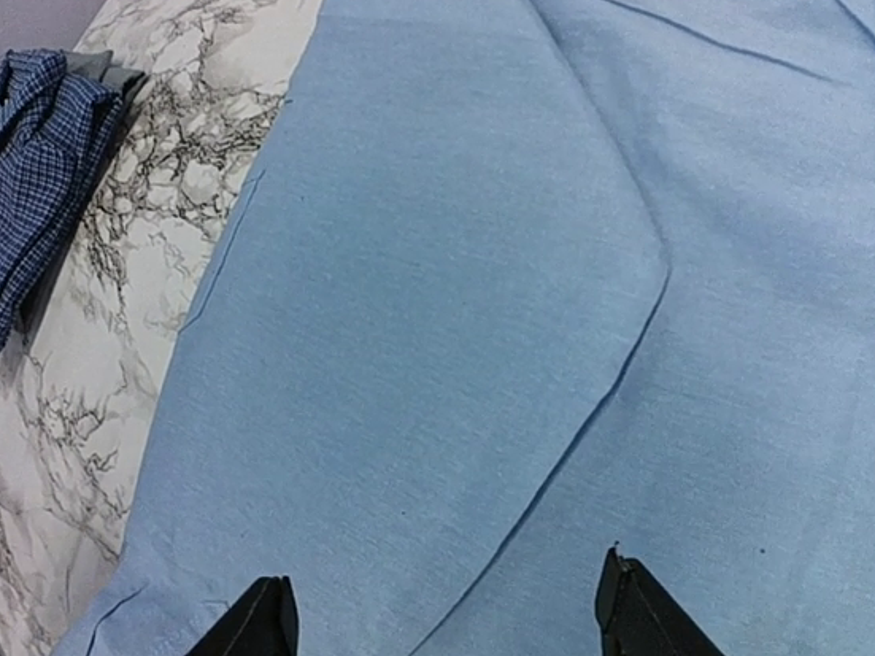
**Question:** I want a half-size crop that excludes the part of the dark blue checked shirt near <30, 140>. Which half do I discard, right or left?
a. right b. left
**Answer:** b. left

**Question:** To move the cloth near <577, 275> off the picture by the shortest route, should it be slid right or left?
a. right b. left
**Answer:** a. right

